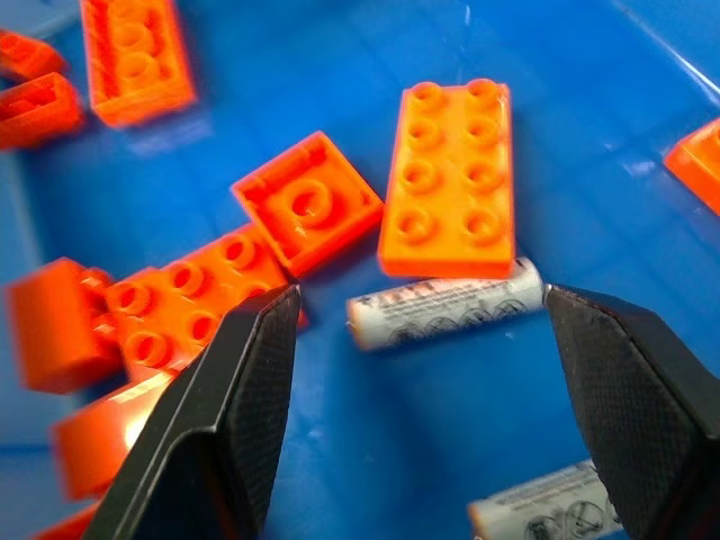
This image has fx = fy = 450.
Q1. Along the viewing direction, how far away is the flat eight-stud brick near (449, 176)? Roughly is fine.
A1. Relative to the camera, the flat eight-stud brick near (449, 176) sits at a depth of 12 cm.

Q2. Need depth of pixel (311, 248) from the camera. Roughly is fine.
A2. The estimated depth of pixel (311, 248) from the camera is 12 cm.

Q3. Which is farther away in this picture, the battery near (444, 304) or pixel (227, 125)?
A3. Between the battery near (444, 304) and pixel (227, 125), the one lying at greater depth is pixel (227, 125).

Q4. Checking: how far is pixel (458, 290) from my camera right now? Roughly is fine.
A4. The depth at pixel (458, 290) is 11 cm.

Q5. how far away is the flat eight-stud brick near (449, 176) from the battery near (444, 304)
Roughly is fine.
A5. The flat eight-stud brick near (449, 176) lies at a distance from the battery near (444, 304) of about 3 cm.

